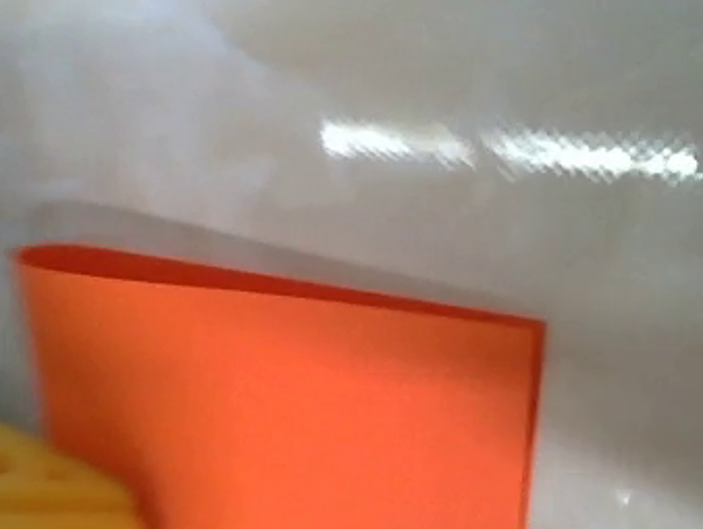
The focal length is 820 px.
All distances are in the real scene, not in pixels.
<question>Give me the direct distance from pixel 510,263 to pixel 658,473.</question>
<answer>about 1.3 inches</answer>
<question>Kindly provide the distance between pixel 697,7 and pixel 573,278.</question>
<answer>about 1.4 inches</answer>
<question>How far from the camera would you say pixel 573,278 is?</question>
<answer>about 4.2 inches</answer>
<question>what is distance of pixel 394,477 to the camera</question>
<answer>about 4.8 inches</answer>
<question>how far is pixel 521,367 from pixel 394,477 in real life</question>
<answer>about 1.1 inches</answer>
<question>What distance separates pixel 697,7 from the camera?</question>
<answer>about 3.7 inches</answer>
<question>Estimate how far from the lens pixel 658,473 is.</question>
<answer>about 4.2 inches</answer>
<question>2.1 inches: is pixel 558,519 farther than that from the camera? True or false?</question>
<answer>true</answer>
